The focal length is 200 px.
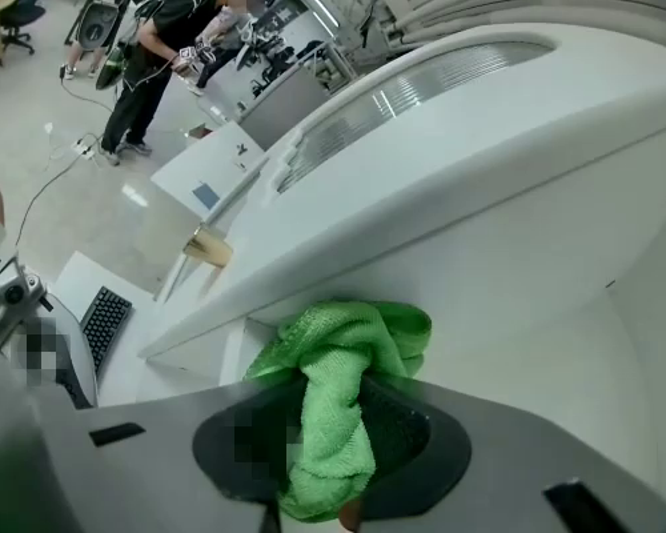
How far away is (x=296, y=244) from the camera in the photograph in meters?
0.064

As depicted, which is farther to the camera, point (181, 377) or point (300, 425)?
point (181, 377)

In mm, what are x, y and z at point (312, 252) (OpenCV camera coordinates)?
(-7, -4, 64)

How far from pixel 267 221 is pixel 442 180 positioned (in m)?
0.076

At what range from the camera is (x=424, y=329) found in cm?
10.2

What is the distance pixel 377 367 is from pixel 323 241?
0.239 feet

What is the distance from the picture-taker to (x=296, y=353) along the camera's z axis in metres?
0.091

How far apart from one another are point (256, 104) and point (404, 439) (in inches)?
110.85

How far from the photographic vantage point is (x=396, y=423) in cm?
6.6

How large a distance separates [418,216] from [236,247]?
0.303ft

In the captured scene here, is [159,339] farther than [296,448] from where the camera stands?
Yes

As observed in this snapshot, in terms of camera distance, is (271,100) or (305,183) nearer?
(305,183)

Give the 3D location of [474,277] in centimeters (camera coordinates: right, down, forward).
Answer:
(5.9, 0.4, 7.3)

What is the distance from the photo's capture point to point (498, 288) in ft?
0.261

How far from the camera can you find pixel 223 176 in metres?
1.401

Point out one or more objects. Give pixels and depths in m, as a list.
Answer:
- green cloth (338, 363): 0.088 m

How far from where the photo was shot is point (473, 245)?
0.200 feet

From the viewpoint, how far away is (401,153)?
5.6 centimetres
